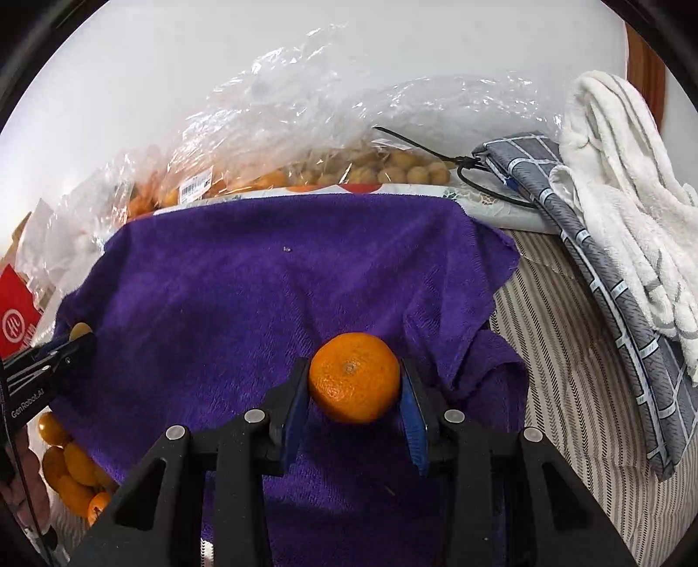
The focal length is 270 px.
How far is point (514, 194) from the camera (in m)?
0.192
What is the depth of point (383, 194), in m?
0.174
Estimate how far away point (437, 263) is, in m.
0.153
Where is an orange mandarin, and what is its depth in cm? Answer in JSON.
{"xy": [354, 377], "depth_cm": 9.9}
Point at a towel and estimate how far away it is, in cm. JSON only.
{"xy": [261, 297], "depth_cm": 16.8}
